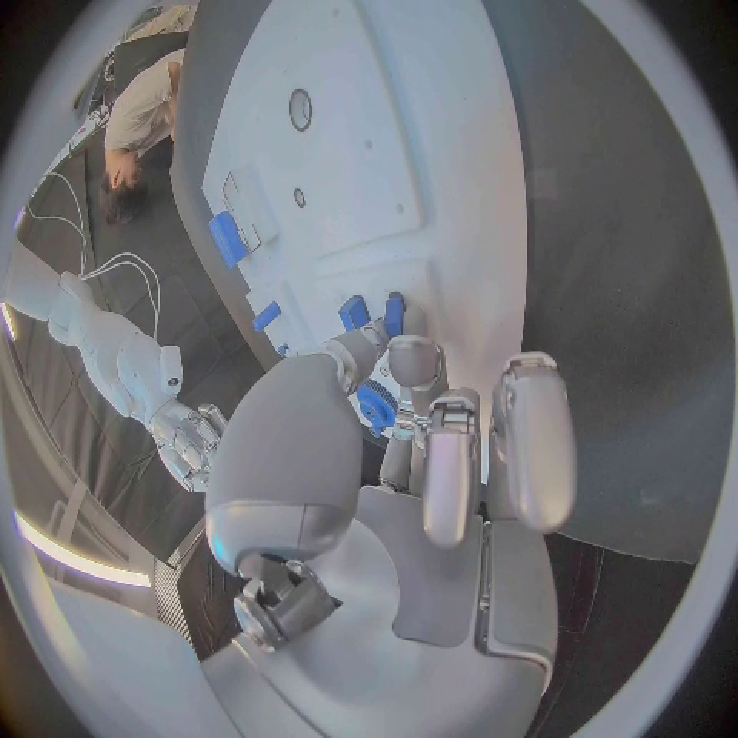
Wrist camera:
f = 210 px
the spot at pixel 523,289 camera depth: 8 centimeters
the spot at pixel 452,194 camera depth: 8 centimeters
the spot at pixel 480,320 camera depth: 11 centimeters
the spot at pixel 391,400 camera depth: 22 centimeters
the spot at pixel 383,269 camera depth: 12 centimeters
the spot at pixel 282,189 camera depth: 13 centimeters
the spot at pixel 514,283 camera depth: 9 centimeters
